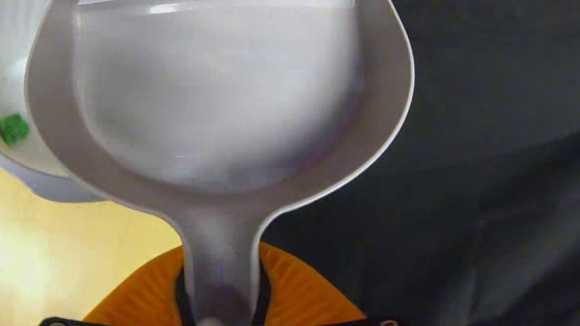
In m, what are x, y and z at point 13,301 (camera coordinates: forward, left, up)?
(0.255, 0.292, -0.198)

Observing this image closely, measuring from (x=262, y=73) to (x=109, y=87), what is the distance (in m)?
0.071

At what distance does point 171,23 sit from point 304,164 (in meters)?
0.095

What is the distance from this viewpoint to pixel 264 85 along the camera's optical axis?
14.7cm

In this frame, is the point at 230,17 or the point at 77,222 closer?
the point at 230,17

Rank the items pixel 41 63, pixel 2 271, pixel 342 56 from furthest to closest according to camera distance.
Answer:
pixel 2 271, pixel 342 56, pixel 41 63

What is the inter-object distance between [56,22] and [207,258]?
134 mm

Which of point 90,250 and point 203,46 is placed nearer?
point 203,46

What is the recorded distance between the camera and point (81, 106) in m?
0.128

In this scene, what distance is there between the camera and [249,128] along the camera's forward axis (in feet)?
0.485

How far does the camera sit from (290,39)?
14.6cm

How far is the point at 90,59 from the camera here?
0.128 m

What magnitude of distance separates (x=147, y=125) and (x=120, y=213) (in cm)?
28.9

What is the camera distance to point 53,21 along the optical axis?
11.2 cm

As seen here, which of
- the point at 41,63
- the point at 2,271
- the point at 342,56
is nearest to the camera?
the point at 41,63

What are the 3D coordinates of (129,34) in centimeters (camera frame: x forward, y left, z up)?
(13.0, 7.1, 6.6)

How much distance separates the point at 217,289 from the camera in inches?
4.10

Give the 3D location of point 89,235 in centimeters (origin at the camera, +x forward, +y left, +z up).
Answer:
(34.0, 22.8, -10.4)

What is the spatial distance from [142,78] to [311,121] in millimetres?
79

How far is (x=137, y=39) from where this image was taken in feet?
0.431

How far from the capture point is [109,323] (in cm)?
7.4
